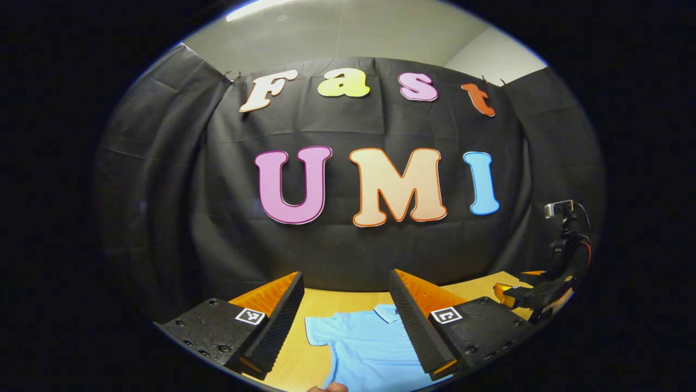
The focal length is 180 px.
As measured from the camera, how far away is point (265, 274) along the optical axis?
2.011 feet

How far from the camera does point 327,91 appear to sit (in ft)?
2.218

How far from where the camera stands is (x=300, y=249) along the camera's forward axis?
0.596 meters

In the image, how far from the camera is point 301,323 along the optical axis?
0.374m

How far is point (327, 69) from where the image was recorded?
2.307 feet

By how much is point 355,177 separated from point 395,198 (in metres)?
0.160

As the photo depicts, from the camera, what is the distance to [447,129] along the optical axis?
58.5 centimetres

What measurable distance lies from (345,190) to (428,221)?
316 mm

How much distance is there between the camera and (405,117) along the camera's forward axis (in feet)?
2.052

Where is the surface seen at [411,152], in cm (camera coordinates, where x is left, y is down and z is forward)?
(-23.4, -19.1, 59.2)

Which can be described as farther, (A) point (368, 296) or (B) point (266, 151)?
(B) point (266, 151)

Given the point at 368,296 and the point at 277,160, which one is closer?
the point at 368,296

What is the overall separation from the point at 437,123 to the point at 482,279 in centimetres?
77.0

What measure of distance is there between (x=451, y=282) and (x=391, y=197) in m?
0.486

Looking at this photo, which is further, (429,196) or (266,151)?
(266,151)

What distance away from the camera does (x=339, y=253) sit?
1.921 ft

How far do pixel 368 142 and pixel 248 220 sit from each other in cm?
58.1

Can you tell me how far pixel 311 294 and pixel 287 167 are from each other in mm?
552

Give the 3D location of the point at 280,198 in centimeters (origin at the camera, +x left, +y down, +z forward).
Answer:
(24.6, 0.3, 60.4)

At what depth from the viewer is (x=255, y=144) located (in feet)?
2.125

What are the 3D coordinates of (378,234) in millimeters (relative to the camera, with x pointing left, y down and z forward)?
(-103, 141, 574)
